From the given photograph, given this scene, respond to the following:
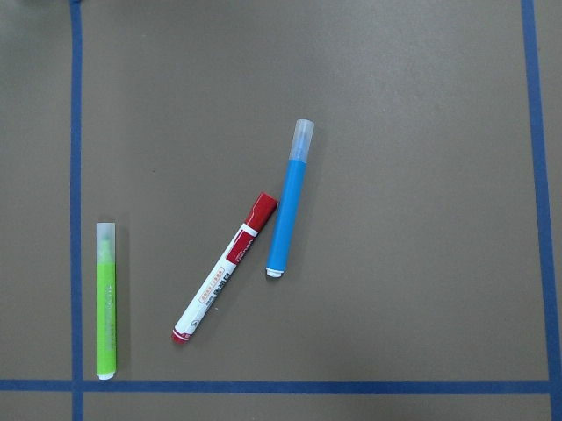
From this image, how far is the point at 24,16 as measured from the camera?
0.388 meters

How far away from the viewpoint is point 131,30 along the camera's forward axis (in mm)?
375

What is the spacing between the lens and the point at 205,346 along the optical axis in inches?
13.55

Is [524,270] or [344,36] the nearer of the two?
[524,270]

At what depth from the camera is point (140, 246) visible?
0.358m

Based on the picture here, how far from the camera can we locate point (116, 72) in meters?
0.373

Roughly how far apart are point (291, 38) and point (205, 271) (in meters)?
0.218

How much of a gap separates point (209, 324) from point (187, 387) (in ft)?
0.184

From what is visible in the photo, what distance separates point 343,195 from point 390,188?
3.9cm

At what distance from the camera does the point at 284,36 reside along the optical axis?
0.359m

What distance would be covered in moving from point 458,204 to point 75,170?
0.337m

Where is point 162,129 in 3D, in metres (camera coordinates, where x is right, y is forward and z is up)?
(-0.107, 0.364, 0.072)

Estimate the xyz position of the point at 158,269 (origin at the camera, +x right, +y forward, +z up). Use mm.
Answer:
(-107, 354, -53)

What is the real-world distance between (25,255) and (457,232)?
1.242 ft

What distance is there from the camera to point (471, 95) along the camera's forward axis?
337 mm

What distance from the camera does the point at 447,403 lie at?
0.319 meters

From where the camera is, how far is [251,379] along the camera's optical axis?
337 millimetres

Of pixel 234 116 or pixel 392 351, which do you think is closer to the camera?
pixel 392 351

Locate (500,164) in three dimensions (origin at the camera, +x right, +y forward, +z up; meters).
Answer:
(0.179, 0.330, 0.036)

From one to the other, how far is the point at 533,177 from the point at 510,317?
0.114 m

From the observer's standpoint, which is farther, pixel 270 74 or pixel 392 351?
pixel 270 74
